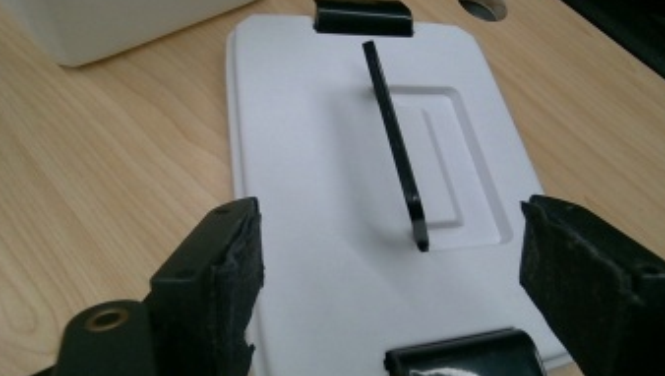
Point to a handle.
column 392, row 136
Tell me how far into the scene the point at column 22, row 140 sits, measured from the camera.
~9.2 in
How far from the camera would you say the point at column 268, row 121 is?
~9.2 in
